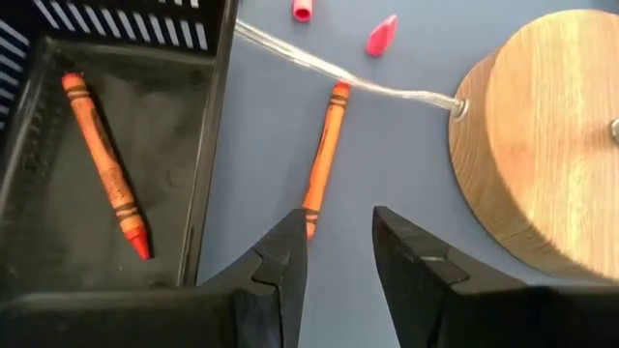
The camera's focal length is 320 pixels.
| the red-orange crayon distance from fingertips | 109mm |
